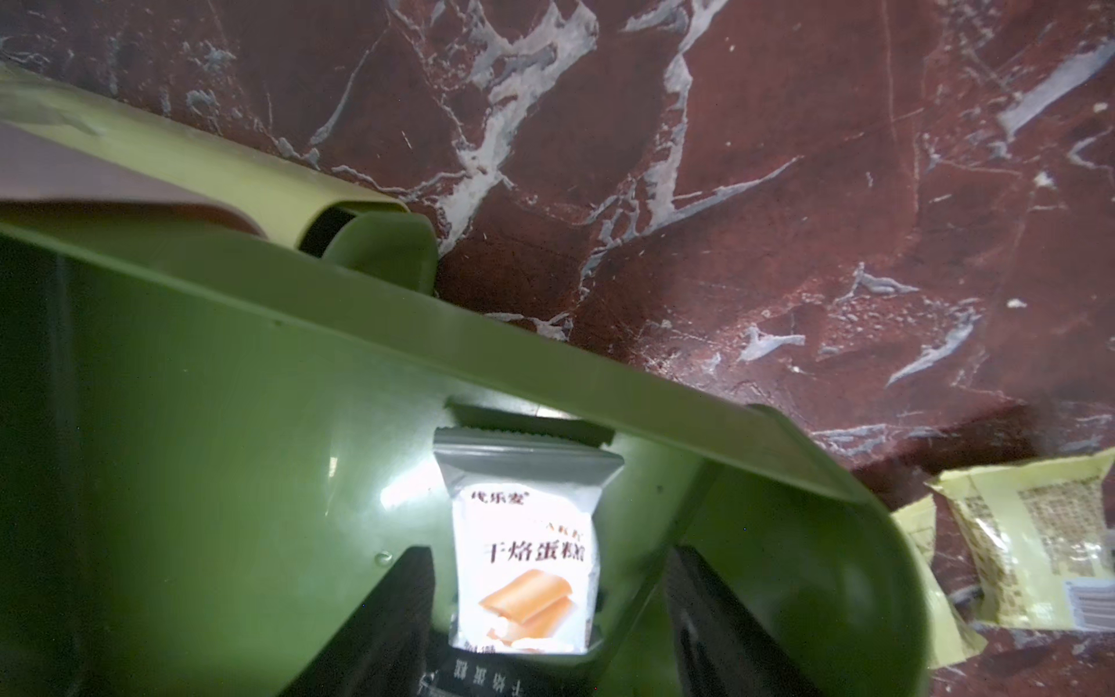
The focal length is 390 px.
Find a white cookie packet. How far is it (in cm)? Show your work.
Position in the image: (524, 485)
Edges: (511, 652), (530, 435)
Span in pixels = √((530 - 511)² + (652 - 435)²) = 218 px
Real span ≈ 7.2 cm
Depth = focal length · real span / span in pixels = 390 · 7.2 / 218 = 12.9 cm
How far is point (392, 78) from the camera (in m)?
0.163
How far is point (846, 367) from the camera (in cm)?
16.1
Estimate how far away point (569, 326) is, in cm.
17.9
